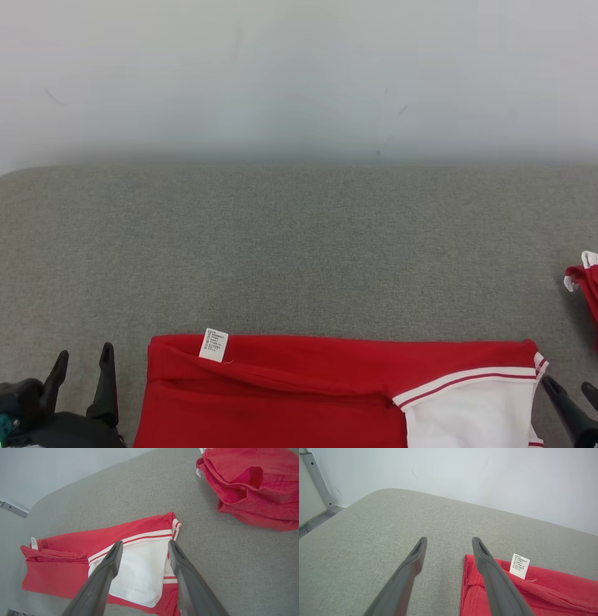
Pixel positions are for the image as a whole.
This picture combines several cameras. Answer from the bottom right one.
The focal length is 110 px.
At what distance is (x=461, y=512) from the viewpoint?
33.1 centimetres

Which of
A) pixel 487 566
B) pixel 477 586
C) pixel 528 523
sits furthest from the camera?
pixel 528 523

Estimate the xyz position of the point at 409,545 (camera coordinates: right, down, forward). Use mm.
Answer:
(-67, 29, 208)

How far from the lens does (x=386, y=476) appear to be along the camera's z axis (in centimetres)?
56.1

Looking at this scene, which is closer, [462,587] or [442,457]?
[462,587]

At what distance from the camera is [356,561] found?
175 mm

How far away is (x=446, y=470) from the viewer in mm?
512

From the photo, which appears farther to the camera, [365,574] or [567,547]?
[567,547]

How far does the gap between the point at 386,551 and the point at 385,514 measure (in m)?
0.116

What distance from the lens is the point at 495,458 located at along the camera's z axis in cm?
46.5

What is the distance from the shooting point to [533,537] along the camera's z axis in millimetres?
293

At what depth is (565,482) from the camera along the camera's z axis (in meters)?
0.484

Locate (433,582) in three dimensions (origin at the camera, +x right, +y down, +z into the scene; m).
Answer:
(-0.020, 0.078, 0.166)

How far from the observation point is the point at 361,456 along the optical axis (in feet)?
1.697

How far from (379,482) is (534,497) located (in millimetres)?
771

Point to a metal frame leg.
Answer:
(317, 480)

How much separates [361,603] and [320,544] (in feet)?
0.472
